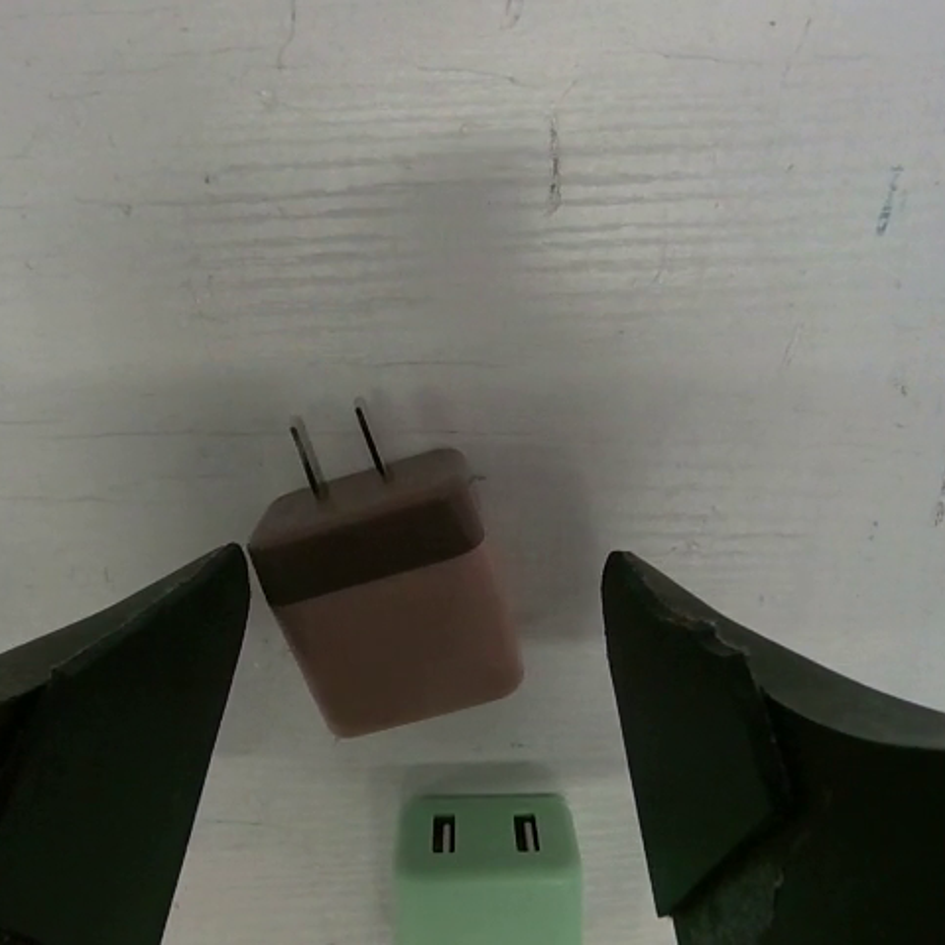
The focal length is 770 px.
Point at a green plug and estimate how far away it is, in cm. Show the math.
Pixel: (487, 871)
Endpoints: (396, 870), (579, 870)
Size in the image = 579 - 396 = 183 px
Real size ~ 3.8 cm
Depth = focal length * real size / size in the image = 770 * 3.8 / 183 = 16.0 cm
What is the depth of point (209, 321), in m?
0.148
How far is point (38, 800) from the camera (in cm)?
7.8
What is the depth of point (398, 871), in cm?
16.1
